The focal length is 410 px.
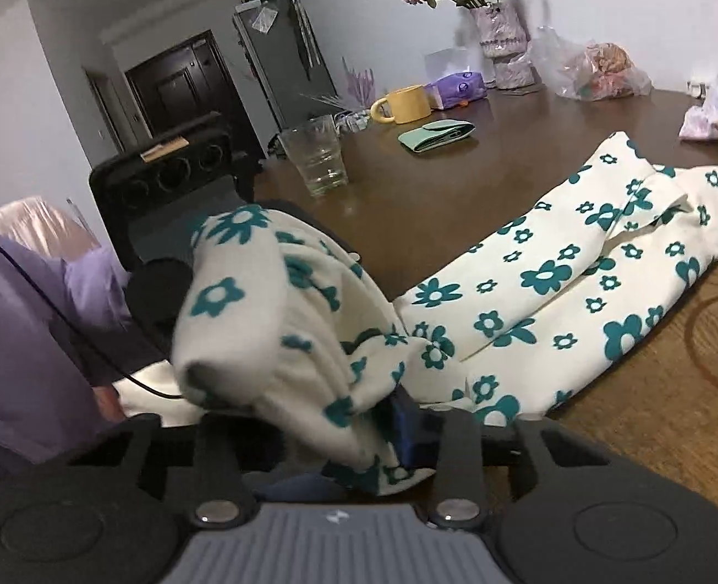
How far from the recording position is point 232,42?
3.09m

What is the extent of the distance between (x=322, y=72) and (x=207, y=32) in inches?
48.46

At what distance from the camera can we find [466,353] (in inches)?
8.27

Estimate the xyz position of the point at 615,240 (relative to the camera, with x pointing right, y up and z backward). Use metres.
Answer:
(0.167, 0.033, -0.229)

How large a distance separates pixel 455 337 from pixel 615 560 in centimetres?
17.4

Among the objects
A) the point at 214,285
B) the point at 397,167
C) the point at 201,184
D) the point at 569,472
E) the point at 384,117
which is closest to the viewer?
the point at 569,472

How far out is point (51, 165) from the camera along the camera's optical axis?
2.09m

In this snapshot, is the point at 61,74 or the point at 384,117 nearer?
the point at 384,117

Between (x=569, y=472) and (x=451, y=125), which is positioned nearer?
(x=569, y=472)

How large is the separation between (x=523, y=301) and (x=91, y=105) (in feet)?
11.10

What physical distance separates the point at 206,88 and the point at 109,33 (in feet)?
4.05

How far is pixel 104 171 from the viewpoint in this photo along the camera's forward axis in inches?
7.76

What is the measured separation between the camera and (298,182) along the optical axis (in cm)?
76.3

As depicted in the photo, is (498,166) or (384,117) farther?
(384,117)

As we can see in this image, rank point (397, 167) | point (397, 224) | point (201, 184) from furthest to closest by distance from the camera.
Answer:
point (397, 167) → point (397, 224) → point (201, 184)

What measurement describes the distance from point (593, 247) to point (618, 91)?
60.6 centimetres

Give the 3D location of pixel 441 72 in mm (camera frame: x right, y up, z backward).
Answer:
(217, 565, -946)

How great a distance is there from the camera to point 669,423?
13.9cm

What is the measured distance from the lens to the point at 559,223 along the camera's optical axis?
0.25 metres

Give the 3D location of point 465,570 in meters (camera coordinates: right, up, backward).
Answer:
(0.015, -0.038, -0.045)

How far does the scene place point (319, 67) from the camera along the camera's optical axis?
2.97m

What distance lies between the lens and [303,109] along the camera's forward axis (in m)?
3.14

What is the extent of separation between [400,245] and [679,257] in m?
0.24
